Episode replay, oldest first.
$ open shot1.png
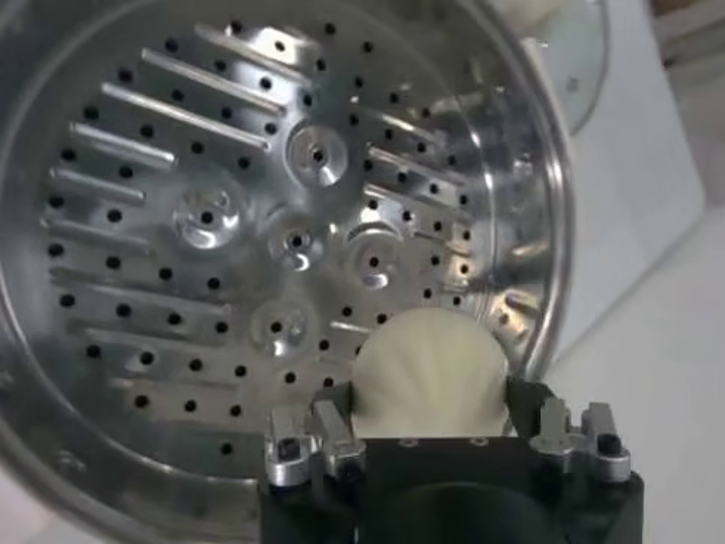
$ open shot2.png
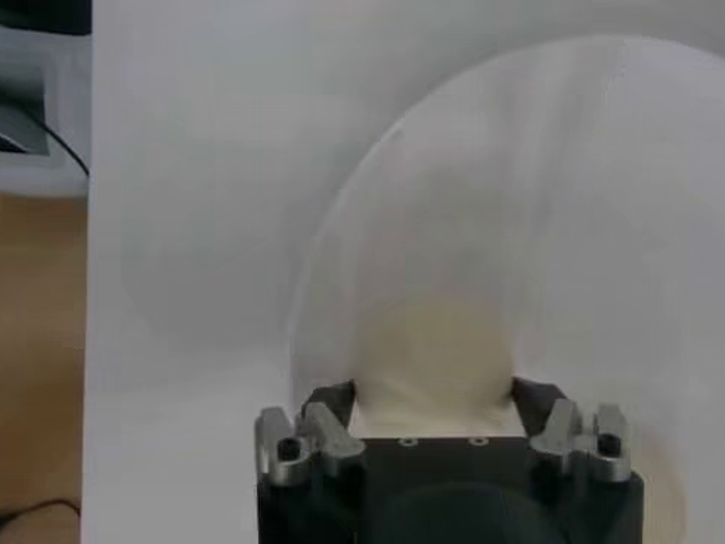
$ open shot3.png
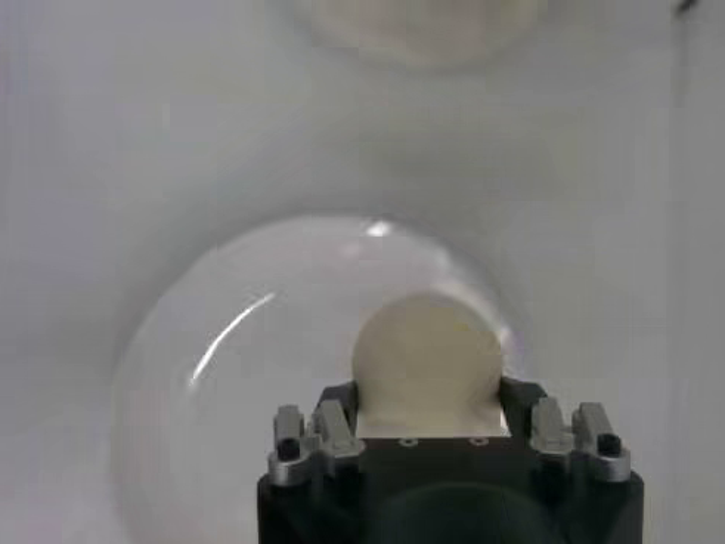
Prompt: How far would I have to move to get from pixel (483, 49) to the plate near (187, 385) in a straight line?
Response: 37.2 centimeters

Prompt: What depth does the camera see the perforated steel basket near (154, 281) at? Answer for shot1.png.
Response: 26.5 centimeters

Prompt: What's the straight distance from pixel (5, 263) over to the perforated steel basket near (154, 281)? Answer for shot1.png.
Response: 6.2 centimeters

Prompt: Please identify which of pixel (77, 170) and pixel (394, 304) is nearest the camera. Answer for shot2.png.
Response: pixel (394, 304)

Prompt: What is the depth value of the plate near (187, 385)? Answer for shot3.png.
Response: 36.4 centimeters

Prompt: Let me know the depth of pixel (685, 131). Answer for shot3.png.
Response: 46.4 centimeters

